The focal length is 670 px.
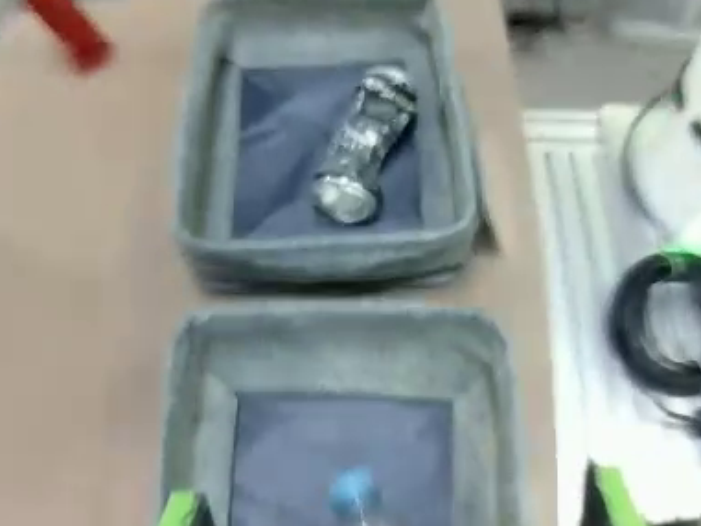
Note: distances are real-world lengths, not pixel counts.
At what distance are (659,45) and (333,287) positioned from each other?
169.4cm

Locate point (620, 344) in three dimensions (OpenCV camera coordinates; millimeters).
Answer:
(272, 77, 629)

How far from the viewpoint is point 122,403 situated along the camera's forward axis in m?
0.490

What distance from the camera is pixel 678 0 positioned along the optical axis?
1.731 m

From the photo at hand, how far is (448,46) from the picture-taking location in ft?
1.755

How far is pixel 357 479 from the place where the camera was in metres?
0.438

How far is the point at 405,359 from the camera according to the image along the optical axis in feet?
1.523

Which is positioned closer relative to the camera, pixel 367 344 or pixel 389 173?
pixel 367 344

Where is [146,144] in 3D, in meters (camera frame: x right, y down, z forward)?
(-0.192, -0.115, 0.608)

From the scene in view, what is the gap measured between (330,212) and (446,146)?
0.124 metres

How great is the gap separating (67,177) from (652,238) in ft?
2.005

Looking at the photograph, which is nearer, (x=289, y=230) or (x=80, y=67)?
(x=289, y=230)

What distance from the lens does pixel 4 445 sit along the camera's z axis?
0.474m

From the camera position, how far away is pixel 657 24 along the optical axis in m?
1.776

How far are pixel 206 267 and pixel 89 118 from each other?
26.1 centimetres

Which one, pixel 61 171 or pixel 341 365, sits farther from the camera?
pixel 61 171

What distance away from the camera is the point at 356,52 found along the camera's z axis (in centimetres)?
62.9
